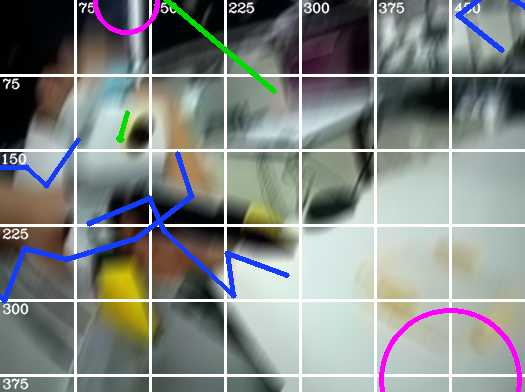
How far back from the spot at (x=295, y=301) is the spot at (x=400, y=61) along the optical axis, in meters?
4.57

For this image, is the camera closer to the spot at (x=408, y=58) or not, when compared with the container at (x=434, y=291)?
No.

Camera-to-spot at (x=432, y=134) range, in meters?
3.61

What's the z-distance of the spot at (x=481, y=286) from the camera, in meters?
0.33

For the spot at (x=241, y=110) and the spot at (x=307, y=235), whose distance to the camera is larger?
spot at (x=241, y=110)

